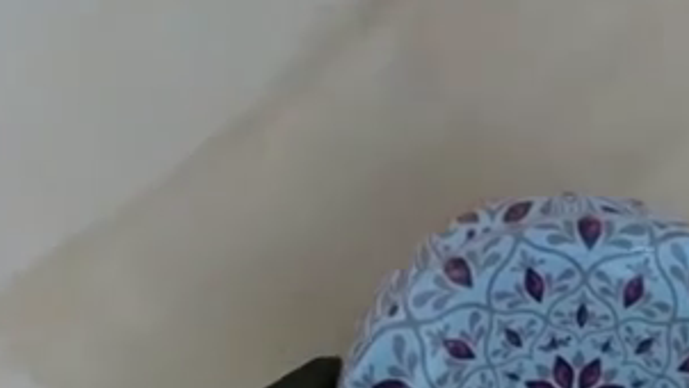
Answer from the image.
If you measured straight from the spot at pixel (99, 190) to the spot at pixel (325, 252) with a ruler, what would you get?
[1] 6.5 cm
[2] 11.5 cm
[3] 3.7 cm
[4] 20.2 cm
[3] 3.7 cm
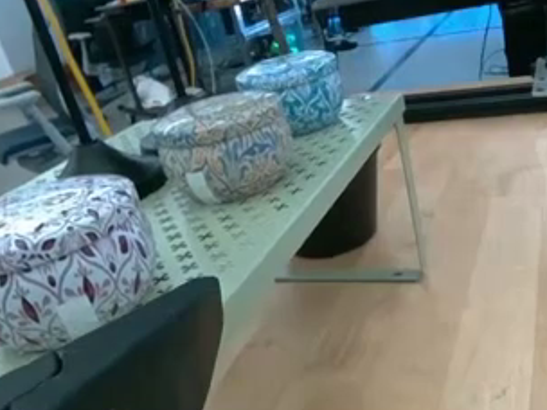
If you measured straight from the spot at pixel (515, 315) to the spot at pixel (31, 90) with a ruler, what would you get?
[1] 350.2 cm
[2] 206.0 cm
[1] 350.2 cm
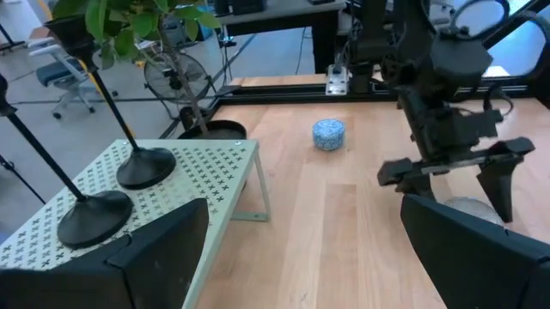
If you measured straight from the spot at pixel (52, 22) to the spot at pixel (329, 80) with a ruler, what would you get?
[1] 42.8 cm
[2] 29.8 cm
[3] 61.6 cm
[3] 61.6 cm
